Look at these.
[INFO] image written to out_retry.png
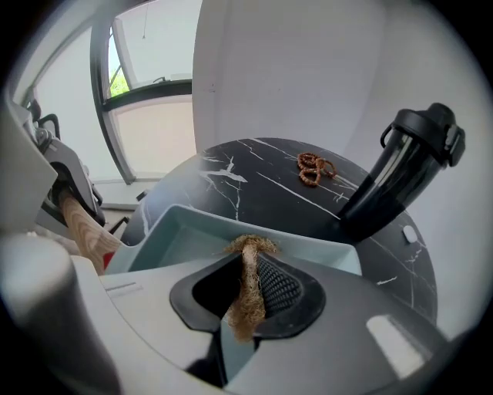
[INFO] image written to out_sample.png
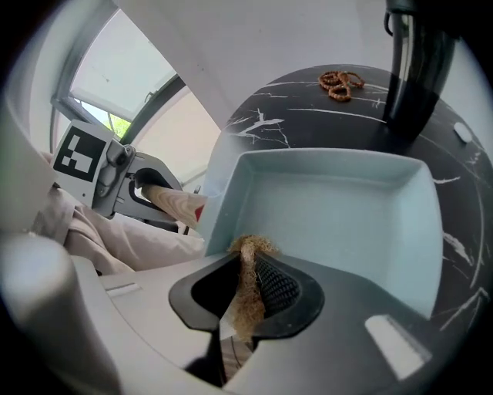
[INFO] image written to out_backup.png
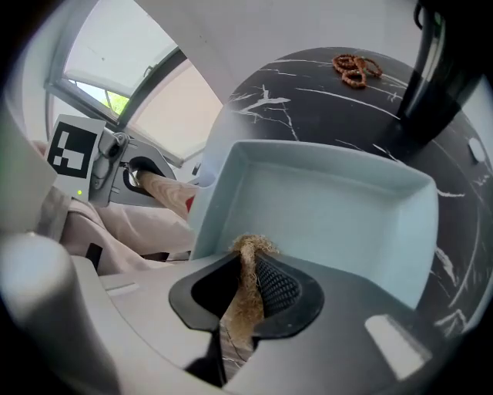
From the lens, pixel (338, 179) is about 92 mm away.
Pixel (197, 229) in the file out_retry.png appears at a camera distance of 122 mm.
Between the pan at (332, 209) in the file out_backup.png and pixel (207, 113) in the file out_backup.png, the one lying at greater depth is pixel (207, 113) in the file out_backup.png.
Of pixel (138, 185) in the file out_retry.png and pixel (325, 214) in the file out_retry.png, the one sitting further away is pixel (138, 185) in the file out_retry.png.
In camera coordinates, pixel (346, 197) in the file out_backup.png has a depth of 86 mm.
